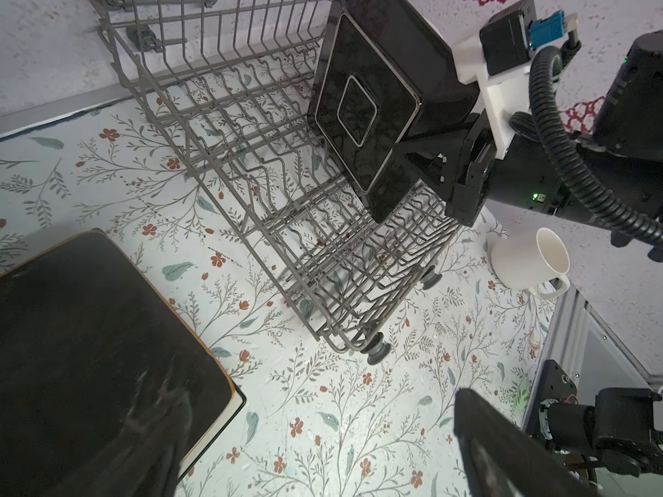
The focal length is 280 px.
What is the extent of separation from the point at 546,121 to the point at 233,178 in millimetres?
322

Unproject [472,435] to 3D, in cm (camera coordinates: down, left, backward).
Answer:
(5.1, -4.1, -8.3)

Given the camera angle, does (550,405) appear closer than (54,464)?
No

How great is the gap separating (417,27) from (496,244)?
1.374 feet

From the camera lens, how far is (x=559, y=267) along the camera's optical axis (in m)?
0.49

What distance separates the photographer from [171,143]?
354 mm

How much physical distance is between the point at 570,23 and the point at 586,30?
388 mm

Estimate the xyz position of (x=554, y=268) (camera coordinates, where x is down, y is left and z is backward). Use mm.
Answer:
(32, -390, -498)

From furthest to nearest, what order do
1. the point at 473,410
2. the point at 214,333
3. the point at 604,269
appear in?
the point at 604,269 → the point at 214,333 → the point at 473,410

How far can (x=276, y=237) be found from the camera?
1.230 ft

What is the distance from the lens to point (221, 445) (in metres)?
0.08

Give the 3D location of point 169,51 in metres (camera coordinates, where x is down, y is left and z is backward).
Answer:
(-0.262, 0.230, -0.386)

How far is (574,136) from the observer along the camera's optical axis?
0.727 feet

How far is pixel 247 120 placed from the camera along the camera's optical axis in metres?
0.42

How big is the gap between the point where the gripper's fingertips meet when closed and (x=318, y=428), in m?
0.27

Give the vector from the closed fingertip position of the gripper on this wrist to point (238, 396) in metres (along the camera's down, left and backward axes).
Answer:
(0.082, 0.086, -0.170)

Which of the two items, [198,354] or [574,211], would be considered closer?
[574,211]

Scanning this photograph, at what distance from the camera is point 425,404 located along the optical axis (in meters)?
0.39

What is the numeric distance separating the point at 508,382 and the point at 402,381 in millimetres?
213

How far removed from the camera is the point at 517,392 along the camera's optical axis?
465 mm

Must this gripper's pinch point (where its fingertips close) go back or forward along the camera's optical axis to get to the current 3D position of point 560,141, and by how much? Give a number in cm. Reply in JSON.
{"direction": "forward", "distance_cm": 5.4}

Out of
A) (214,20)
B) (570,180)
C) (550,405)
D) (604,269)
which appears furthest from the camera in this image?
(604,269)

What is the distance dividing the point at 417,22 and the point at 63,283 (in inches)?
15.14

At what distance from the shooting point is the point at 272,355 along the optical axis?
327 millimetres

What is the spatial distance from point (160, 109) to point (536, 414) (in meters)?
0.71

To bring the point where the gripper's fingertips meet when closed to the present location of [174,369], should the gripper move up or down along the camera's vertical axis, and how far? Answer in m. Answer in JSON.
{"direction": "down", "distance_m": 0.052}
